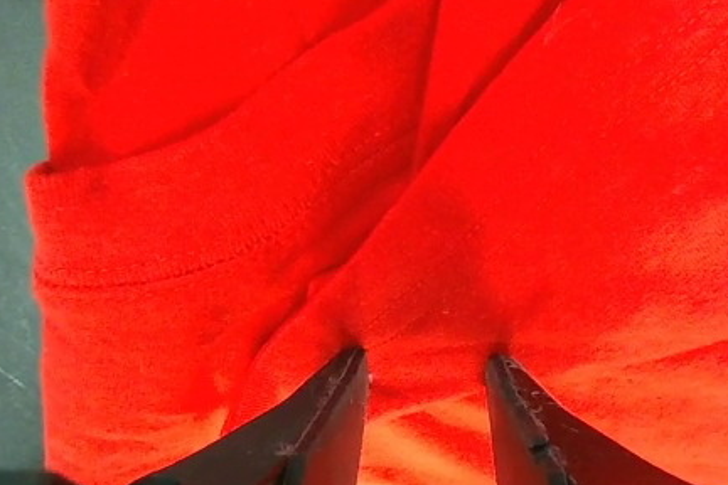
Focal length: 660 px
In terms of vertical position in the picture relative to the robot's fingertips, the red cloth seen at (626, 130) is further up.
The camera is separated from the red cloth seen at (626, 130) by 11.8 cm.
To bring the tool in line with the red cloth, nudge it right.
